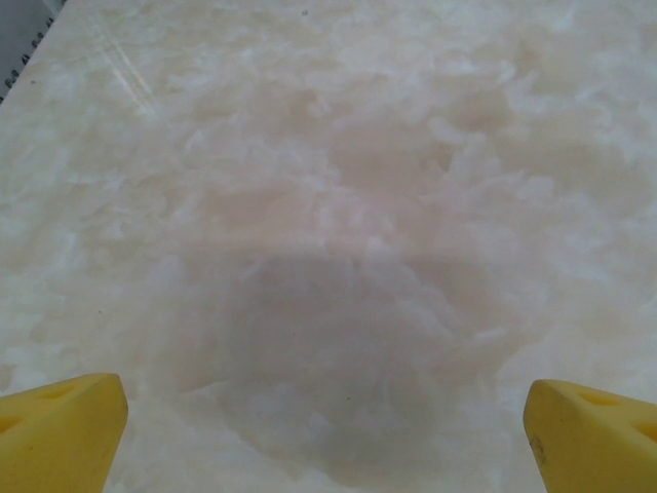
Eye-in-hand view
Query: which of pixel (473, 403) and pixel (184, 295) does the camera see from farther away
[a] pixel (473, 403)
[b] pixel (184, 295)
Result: [b]
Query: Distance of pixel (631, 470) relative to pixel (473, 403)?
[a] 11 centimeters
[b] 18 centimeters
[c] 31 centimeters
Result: [a]
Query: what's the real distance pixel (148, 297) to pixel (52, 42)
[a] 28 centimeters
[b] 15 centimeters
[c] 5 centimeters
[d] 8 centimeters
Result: [a]
